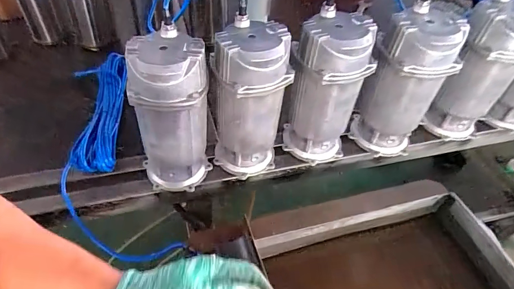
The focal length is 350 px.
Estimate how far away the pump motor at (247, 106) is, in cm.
66.6
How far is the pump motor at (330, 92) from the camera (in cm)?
69.2
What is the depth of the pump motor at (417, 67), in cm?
70.4
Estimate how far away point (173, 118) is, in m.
0.58
